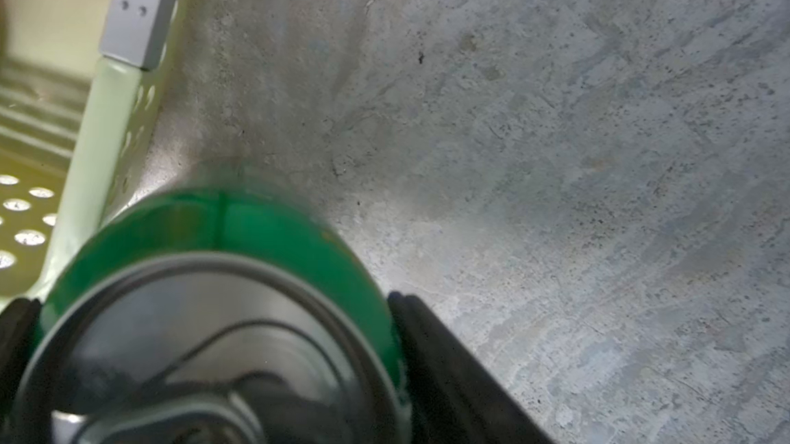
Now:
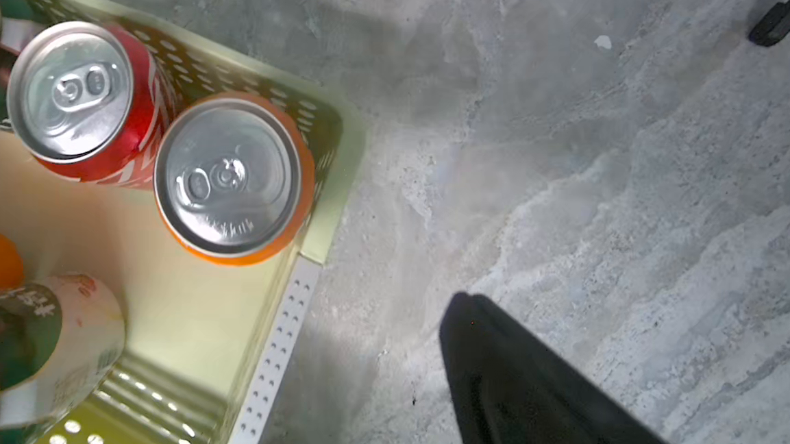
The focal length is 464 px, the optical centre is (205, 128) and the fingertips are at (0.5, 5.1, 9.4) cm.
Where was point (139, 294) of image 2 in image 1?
out of view
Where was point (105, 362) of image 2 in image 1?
out of view
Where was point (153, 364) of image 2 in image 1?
[50, 67]
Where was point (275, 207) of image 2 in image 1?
out of view
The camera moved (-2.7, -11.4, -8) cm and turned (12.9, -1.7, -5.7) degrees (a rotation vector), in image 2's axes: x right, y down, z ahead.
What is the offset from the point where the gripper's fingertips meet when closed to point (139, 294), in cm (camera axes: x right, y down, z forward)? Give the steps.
Match in image 1: out of view, so can't triangulate
Depth by eye ≈ 27.7 cm
Right of the camera ≈ -3.9 cm
Down from the camera ≈ 9.2 cm
Offset = (right, down, depth) - fingertips = (-3.9, 9.2, 27.7) - (0.5, 5.1, 9.4) = (-4.4, 4.1, 18.3) cm
Between the fingers? no
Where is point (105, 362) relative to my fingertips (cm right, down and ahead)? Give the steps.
Match in image 1: out of view, so can't triangulate
Depth by eye ≈ 25.0 cm
Right of the camera ≈ -5.4 cm
Down from the camera ≈ 11.8 cm
Offset = (right, down, depth) - fingertips = (-5.4, 11.8, 25.0) - (0.5, 5.1, 9.4) = (-5.9, 6.7, 15.6) cm
Between the fingers? no
